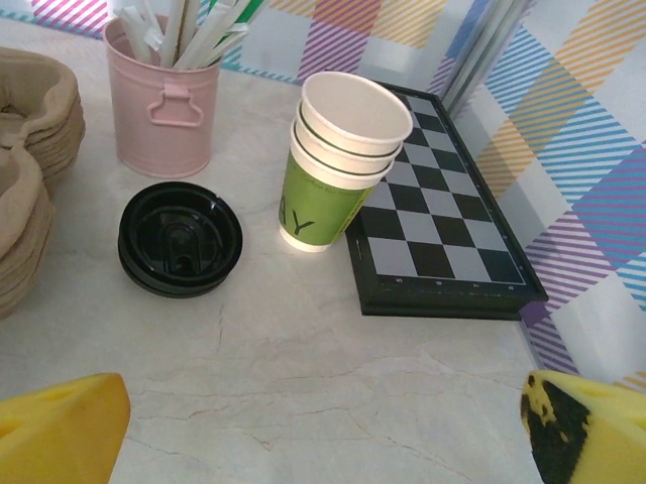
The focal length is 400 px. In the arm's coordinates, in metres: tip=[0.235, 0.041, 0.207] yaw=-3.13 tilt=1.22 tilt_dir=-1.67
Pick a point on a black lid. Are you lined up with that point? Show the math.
Black lid: pixel (180, 234)
Where the gripper would land if it went straight down: below the image
Offset right in the image ≈ -0.069 m
Offset up in the image ≈ 0.183 m
Image right, in the arm's axes = (cos(yaw), sin(yaw)) = (cos(-3.13), sin(-3.13)) = (-1.000, -0.012)
Image up, in the arm's axes = (-sin(yaw), cos(yaw)) = (0.012, -1.000)
Move = offset right × image right + offset up × image up = -0.069 × (-1.000, -0.012) + 0.183 × (0.012, -1.000) = (0.071, -0.182) m
Goal = tip + move = (0.235, 0.041) + (0.071, -0.182) = (0.306, -0.141) m
Distance to move = √(0.071² + (-0.182)²) = 0.195 m
Lined up (within 0.02 m)? 0.195 ≥ 0.02, so no
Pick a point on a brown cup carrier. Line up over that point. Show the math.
Brown cup carrier: pixel (38, 121)
Where the gripper would land if it went straight down: below the image
Offset right in the image ≈ -0.171 m
Offset up in the image ≈ 0.206 m
Image right, in the arm's axes = (cos(yaw), sin(yaw)) = (cos(-3.13), sin(-3.13)) = (-1.000, -0.012)
Image up, in the arm's axes = (-sin(yaw), cos(yaw)) = (0.012, -1.000)
Move = offset right × image right + offset up × image up = -0.171 × (-1.000, -0.012) + 0.206 × (0.012, -1.000) = (0.173, -0.204) m
Goal = tip + move = (0.235, 0.041) + (0.173, -0.204) = (0.408, -0.163) m
Distance to move = √(0.173² + (-0.204)²) = 0.267 m
Lined up to begin with (within 0.02 m)? 0.267 ≥ 0.02, so no
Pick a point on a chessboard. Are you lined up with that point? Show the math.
Chessboard: pixel (436, 252)
Where the gripper would land if it went straight down: below the image
Offset right in the image ≈ 0.160 m
Offset up in the image ≈ 0.212 m
Image right, in the arm's axes = (cos(yaw), sin(yaw)) = (cos(-3.13), sin(-3.13)) = (-1.000, -0.012)
Image up, in the arm's axes = (-sin(yaw), cos(yaw)) = (0.012, -1.000)
Move = offset right × image right + offset up × image up = 0.160 × (-1.000, -0.012) + 0.212 × (0.012, -1.000) = (-0.157, -0.214) m
Goal = tip + move = (0.235, 0.041) + (-0.157, -0.214) = (0.078, -0.173) m
Distance to move = √((-0.157)² + (-0.214)²) = 0.265 m
Lined up (within 0.02 m)? 0.265 ≥ 0.02, so no
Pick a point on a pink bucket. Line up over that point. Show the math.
Pink bucket: pixel (163, 106)
Where the gripper would land if it went straight down: below the image
Offset right in the image ≈ -0.105 m
Offset up in the image ≈ 0.268 m
Image right, in the arm's axes = (cos(yaw), sin(yaw)) = (cos(-3.13), sin(-3.13)) = (-1.000, -0.012)
Image up, in the arm's axes = (-sin(yaw), cos(yaw)) = (0.012, -1.000)
Move = offset right × image right + offset up × image up = -0.105 × (-1.000, -0.012) + 0.268 × (0.012, -1.000) = (0.108, -0.267) m
Goal = tip + move = (0.235, 0.041) + (0.108, -0.267) = (0.343, -0.226) m
Distance to move = √(0.108² + (-0.267)²) = 0.288 m
Lined up to begin with (within 0.02 m)? 0.288 ≥ 0.02, so no
